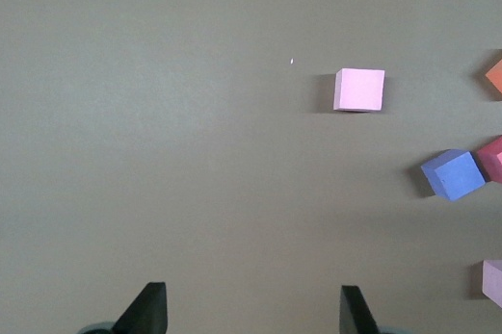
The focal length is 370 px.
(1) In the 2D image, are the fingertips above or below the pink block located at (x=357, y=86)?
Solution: The fingertips appear below the pink block located at (x=357, y=86) in the 2D image.
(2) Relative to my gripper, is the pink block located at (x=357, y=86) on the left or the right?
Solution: Looks like right.
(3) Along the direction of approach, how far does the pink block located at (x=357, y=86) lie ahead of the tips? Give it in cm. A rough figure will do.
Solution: Around 40 centimetres to go.
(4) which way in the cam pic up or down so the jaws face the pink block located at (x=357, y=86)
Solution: It's up.
